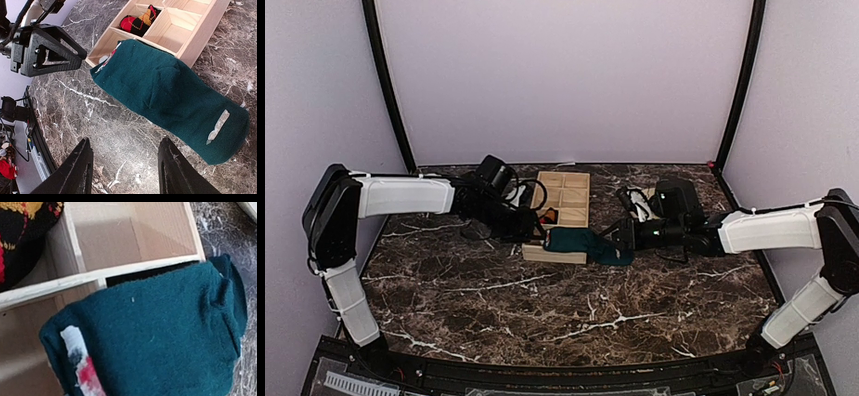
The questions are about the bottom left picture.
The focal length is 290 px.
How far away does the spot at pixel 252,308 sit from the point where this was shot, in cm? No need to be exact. 31 cm
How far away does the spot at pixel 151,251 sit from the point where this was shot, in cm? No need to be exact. 20 cm
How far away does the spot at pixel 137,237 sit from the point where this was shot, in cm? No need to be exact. 21 cm
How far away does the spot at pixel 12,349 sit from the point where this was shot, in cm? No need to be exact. 15 cm
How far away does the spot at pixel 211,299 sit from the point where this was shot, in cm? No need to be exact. 16 cm
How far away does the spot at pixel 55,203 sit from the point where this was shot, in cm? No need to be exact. 13 cm
